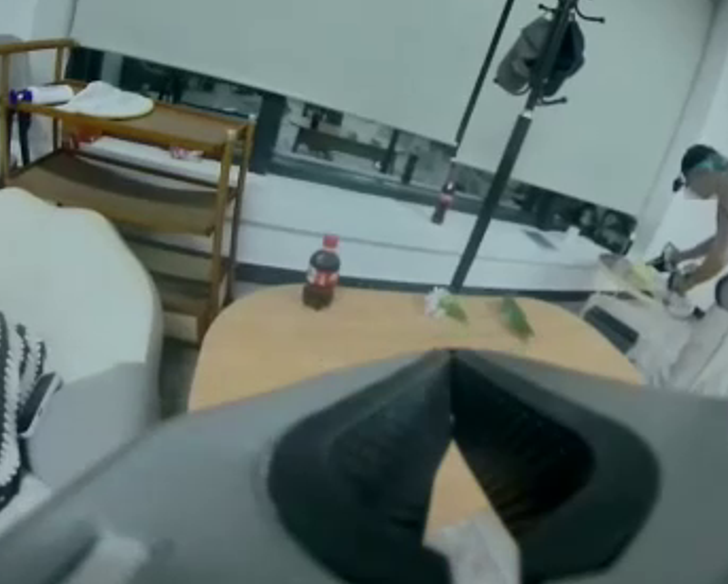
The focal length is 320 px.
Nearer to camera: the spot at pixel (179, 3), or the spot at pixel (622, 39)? The spot at pixel (179, 3)
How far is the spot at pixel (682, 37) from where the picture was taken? 38.3 inches
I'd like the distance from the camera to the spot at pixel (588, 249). 70.3 inches
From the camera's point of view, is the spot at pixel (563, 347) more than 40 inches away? No
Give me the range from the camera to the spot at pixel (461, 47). 40.7 inches
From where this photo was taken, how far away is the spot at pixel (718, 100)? 43.1 inches
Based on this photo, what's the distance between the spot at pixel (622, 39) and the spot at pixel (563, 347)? 68.9 inches
